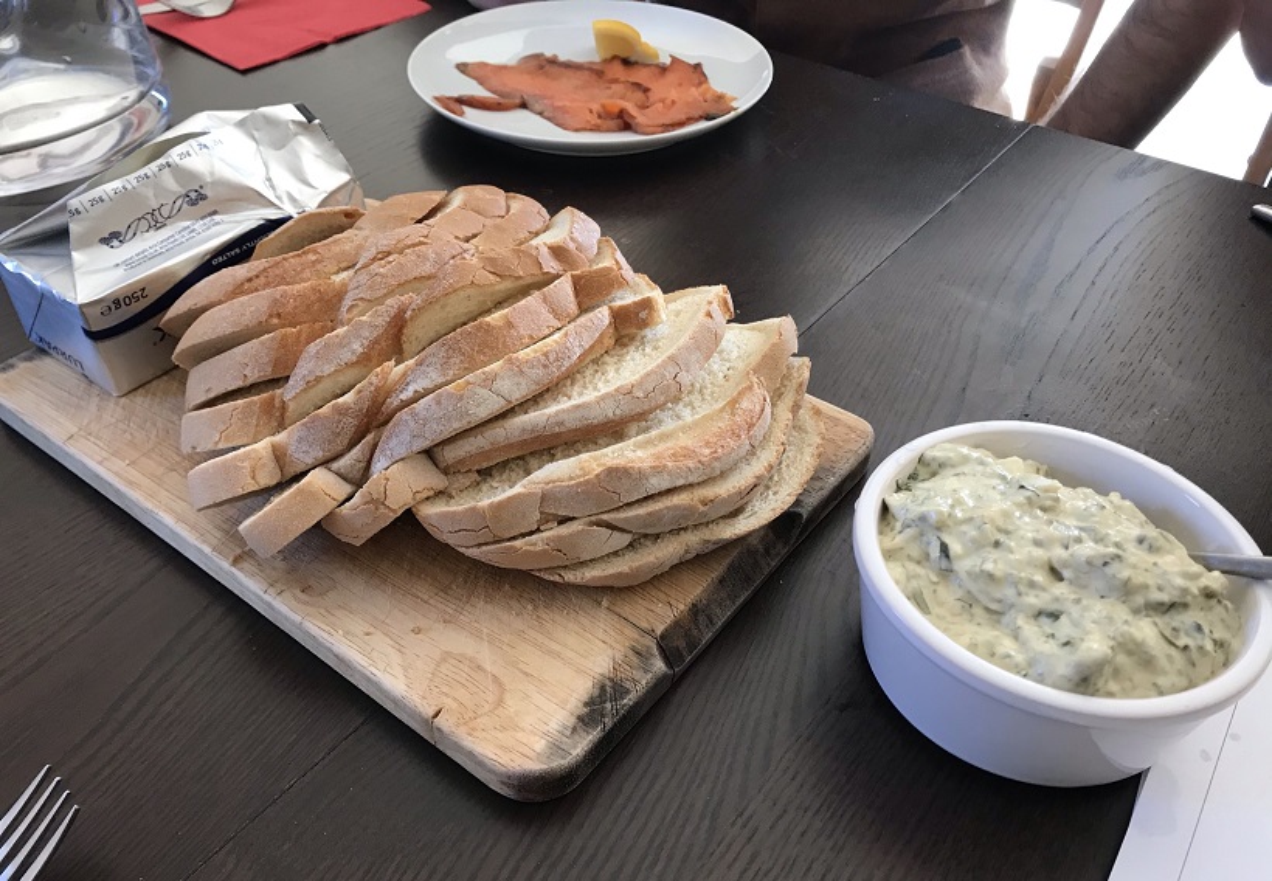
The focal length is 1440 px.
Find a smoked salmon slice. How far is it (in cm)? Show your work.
Location: (594, 92)
Edge pixels: (439, 95), (731, 98)
Apparent span = √((731 - 439)² + (98 - 95)²) = 292 px
True span ≈ 14.9 cm
Depth = focal length × true span / apparent span = 1440 × 14.9 / 292 = 73.5 cm
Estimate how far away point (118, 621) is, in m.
0.48
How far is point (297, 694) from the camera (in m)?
0.46
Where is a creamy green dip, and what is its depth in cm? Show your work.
Location: (1054, 577)
Edge pixels: (886, 500), (1230, 658)
Apparent span = √((1230 - 886)² + (658 - 500)²) = 379 px
True span ≈ 11.1 cm
Depth = focal length × true span / apparent span = 1440 × 11.1 / 379 = 42.2 cm
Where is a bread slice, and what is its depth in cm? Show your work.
Location: (630, 449)
Edge pixels: (441, 538), (791, 352)
Apparent span = √((791 - 441)² + (538 - 352)²) = 396 px
True span ≈ 13.4 cm
Depth = focal length × true span / apparent span = 1440 × 13.4 / 396 = 48.7 cm
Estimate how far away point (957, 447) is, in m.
0.47
